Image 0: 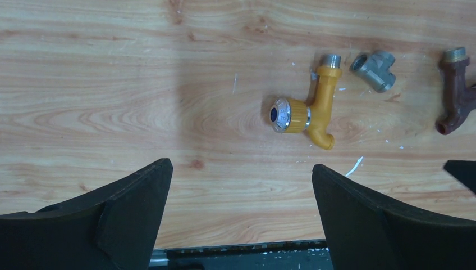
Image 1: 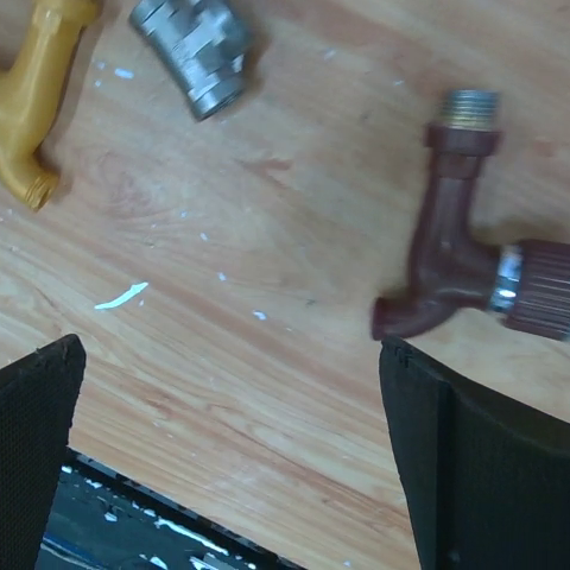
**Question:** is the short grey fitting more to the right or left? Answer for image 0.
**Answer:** Right.

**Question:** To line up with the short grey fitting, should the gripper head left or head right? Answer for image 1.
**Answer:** Left.

